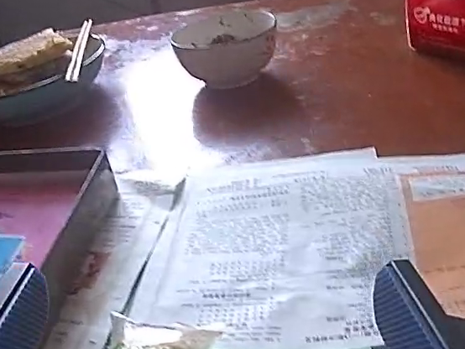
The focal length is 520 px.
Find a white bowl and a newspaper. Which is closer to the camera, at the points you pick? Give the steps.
White bowl: at (227, 49), depth ~ 49.2 cm
Newspaper: at (273, 257), depth ~ 30.7 cm
Compare the depths: 30.7 < 49.2
Closer to the camera: newspaper
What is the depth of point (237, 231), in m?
0.339
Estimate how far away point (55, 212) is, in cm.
37.6
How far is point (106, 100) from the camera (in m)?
0.579
